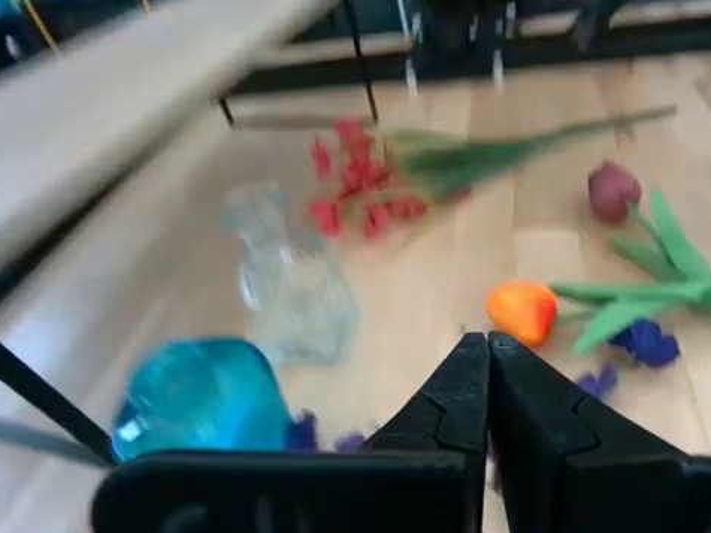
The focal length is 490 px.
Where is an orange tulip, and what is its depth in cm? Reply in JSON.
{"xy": [520, 303], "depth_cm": 28.3}
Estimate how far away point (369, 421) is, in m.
0.278
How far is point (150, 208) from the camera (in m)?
0.489
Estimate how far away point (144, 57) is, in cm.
35.9
